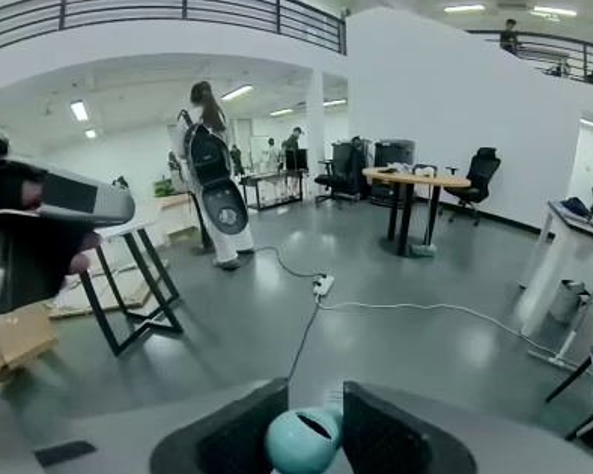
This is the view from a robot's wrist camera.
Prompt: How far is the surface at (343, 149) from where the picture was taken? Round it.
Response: 3.6 m

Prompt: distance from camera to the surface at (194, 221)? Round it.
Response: 3.4 m

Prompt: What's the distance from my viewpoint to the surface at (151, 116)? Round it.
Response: 5.0 m

